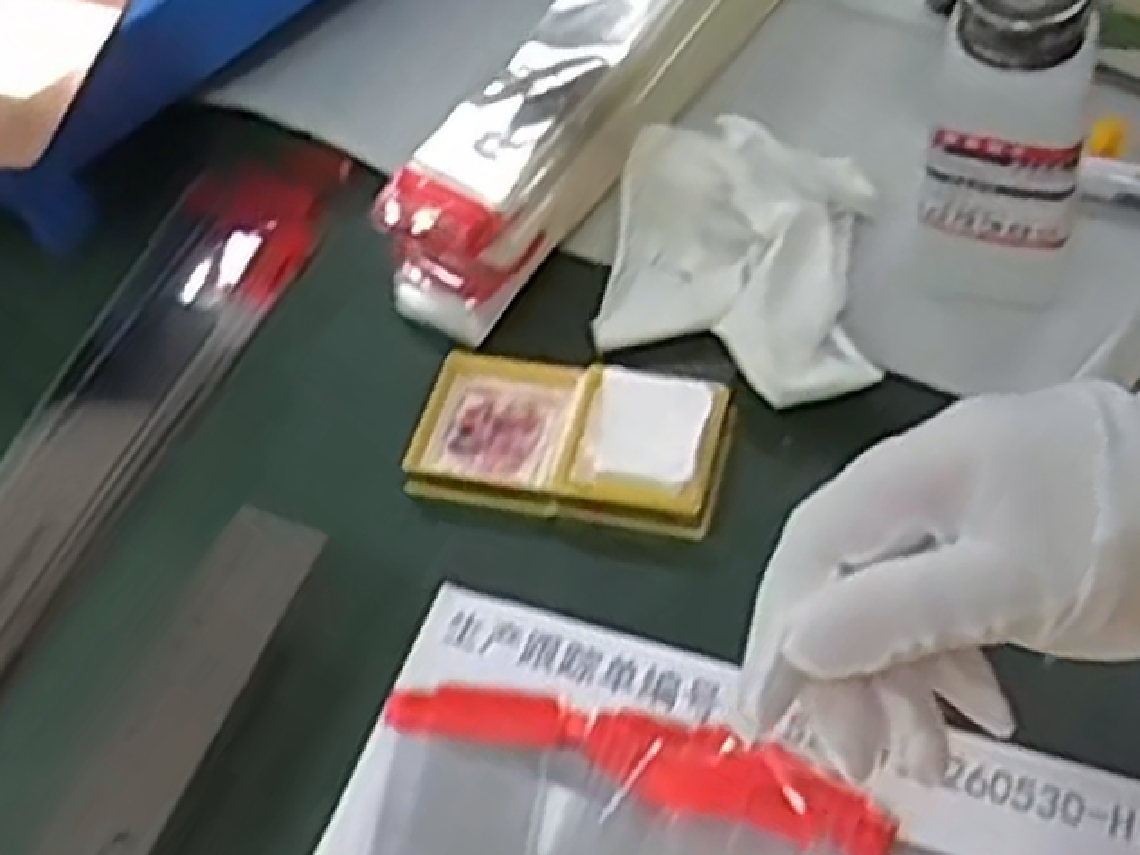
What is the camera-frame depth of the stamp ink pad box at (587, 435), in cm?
50.3
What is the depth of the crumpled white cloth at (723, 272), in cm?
53.6
